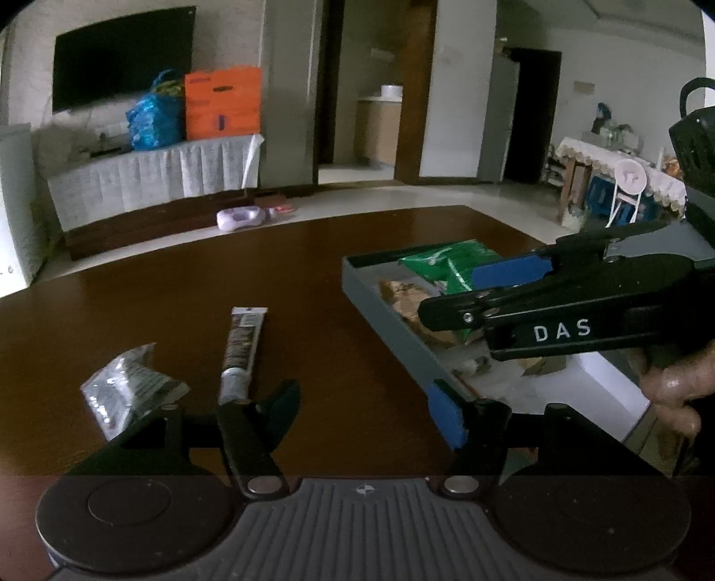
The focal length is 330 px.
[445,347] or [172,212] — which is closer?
[445,347]

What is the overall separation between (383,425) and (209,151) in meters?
1.83

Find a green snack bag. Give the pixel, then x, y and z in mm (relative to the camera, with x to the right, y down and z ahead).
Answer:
(447, 268), at (83, -32, 321)

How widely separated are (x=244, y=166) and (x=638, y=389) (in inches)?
77.51

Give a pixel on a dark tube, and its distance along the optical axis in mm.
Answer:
(244,340), 273 mm

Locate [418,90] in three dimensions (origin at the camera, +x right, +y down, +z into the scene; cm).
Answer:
(51.8, -194.0, 263.0)

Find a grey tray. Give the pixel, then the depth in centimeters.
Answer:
[389, 313], 28.4 centimeters

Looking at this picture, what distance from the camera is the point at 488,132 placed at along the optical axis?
3.33 metres

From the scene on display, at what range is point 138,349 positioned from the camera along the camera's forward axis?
0.730 ft

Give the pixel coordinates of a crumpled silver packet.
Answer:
(125, 385)

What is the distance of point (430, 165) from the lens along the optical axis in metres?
3.14

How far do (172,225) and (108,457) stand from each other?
199.3cm

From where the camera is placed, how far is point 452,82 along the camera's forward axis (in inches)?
106.68

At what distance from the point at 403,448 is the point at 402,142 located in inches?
129.89

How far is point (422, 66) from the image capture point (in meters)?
2.47

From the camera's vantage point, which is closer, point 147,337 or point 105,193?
point 147,337

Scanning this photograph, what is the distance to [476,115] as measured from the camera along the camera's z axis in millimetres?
3099

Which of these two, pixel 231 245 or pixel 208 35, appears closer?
pixel 231 245

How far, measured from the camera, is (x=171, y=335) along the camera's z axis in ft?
0.96

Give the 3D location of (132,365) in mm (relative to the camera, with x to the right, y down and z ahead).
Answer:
(-165, 46, 198)

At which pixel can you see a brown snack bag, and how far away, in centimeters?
(402, 295), 31.0 centimeters

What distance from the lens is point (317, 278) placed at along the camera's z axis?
402 mm
